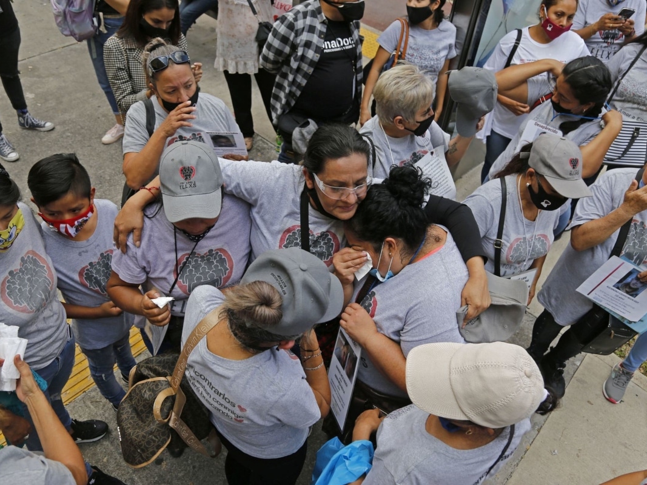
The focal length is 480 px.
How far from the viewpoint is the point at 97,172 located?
4.85m

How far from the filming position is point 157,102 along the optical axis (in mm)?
2932

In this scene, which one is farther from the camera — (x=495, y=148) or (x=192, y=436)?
(x=495, y=148)

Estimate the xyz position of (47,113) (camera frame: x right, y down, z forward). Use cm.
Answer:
(-318, -149, 547)

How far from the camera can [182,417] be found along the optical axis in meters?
2.05

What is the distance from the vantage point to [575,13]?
13.9 feet

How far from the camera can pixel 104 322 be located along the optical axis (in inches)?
101

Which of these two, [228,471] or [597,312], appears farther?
[597,312]

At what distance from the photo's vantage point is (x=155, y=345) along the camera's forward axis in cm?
247

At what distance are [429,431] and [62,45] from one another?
715cm

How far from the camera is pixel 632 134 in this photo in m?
3.87

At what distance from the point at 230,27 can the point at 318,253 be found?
3.18 meters

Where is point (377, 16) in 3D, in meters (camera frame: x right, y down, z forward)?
(0.79, -3.34, 7.15)

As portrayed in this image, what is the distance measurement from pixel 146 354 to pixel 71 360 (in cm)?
91

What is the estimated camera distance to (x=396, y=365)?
209 centimetres

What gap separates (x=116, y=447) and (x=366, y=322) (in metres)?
1.94

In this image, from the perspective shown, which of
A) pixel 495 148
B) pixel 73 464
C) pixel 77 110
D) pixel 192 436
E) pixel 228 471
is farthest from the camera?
pixel 77 110

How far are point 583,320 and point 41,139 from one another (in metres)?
5.36

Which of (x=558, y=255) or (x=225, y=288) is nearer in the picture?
(x=225, y=288)

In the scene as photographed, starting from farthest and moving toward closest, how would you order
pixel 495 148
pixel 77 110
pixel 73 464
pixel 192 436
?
pixel 77 110
pixel 495 148
pixel 192 436
pixel 73 464

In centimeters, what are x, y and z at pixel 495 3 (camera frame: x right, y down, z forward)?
(156, -217, 443)

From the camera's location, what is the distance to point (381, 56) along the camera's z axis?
423 centimetres

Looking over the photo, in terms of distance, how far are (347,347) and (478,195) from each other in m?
1.15
